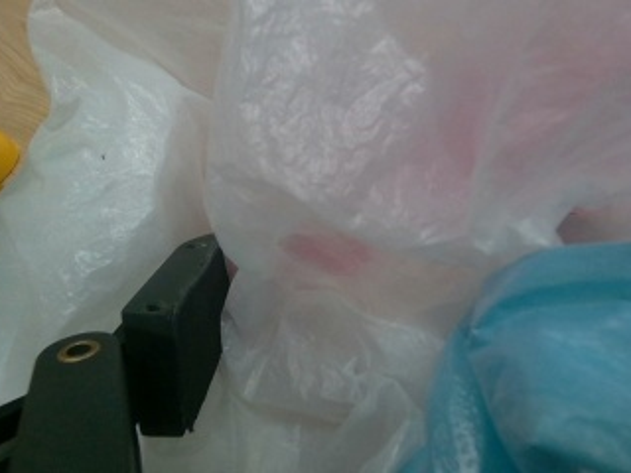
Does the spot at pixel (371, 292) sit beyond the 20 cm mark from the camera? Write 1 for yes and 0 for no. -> 0
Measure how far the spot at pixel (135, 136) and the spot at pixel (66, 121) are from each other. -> 2.7 cm
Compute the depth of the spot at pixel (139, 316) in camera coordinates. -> 7.8 cm
